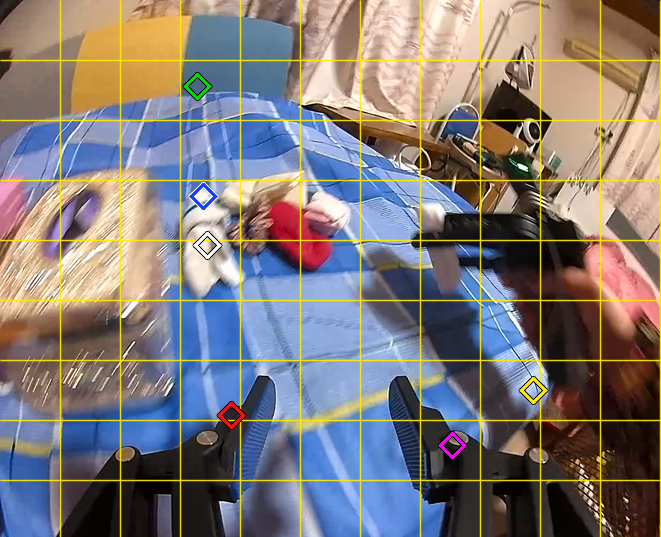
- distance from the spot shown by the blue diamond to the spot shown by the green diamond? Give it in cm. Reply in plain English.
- The real-world distance between the spot shown by the blue diamond and the spot shown by the green diamond is approximately 75.4 cm.
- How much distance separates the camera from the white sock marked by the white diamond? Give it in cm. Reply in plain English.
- Measured from the camera, the white sock marked by the white diamond is 25.2 cm away.
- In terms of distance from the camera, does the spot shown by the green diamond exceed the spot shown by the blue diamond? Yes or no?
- yes
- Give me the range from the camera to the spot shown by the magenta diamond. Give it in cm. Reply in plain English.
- The spot shown by the magenta diamond has a depth from the camera of 6.5 cm.
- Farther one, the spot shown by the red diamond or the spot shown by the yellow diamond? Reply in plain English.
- When the spot shown by the red diamond and the spot shown by the yellow diamond are compared by camera distance, the farther is the spot shown by the yellow diamond.
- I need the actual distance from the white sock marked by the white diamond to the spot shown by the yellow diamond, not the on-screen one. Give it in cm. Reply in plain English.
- A straight line from the white sock marked by the white diamond to the spot shown by the yellow diamond would be 39.5 cm long.
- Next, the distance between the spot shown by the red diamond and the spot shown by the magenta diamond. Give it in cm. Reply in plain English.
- The estimated distance from the spot shown by the magenta diamond to the spot shown by the red diamond is 7.1 cm.
